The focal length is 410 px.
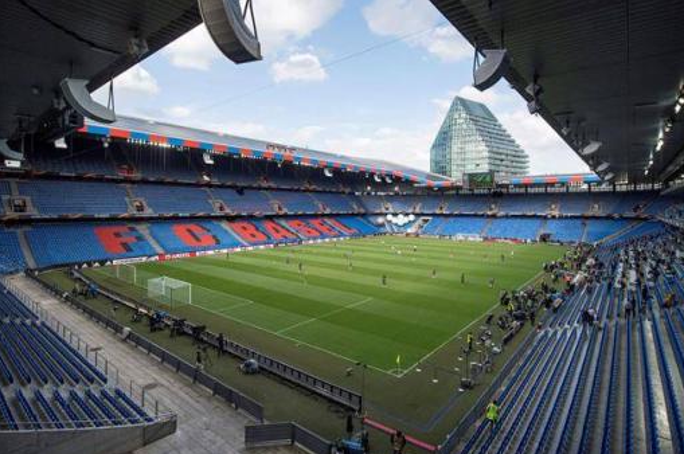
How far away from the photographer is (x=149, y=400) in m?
12.8

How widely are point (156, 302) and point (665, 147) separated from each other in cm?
3159

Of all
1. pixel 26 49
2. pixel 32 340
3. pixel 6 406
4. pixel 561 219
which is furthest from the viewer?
pixel 561 219

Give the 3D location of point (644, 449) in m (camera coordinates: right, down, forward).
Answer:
(6.21, 4.55, 8.40)

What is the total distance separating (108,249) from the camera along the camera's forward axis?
38454 mm

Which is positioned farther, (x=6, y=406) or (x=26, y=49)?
(x=26, y=49)

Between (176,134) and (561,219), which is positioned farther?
(561,219)

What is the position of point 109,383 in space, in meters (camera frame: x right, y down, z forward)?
(-7.51, 5.04, 13.73)

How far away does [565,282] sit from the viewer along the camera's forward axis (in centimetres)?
2880

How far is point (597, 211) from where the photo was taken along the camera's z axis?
59.7 m

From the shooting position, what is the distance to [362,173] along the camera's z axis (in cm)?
7260

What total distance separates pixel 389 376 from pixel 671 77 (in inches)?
520

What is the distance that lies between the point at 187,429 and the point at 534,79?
1422 cm

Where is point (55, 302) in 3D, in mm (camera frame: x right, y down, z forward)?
(-16064, 4225, 23722)

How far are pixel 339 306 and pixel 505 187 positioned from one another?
56.4 meters

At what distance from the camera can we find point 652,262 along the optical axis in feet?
92.4

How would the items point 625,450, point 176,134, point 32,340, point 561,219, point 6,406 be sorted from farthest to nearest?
point 561,219, point 176,134, point 32,340, point 6,406, point 625,450

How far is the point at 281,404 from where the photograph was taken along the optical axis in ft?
41.8

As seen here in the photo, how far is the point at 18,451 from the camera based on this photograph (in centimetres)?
816

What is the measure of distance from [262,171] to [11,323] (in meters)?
48.2

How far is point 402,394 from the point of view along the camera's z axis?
44.4 ft

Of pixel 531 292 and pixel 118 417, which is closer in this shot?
pixel 118 417

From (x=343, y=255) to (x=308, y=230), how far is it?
1618 cm
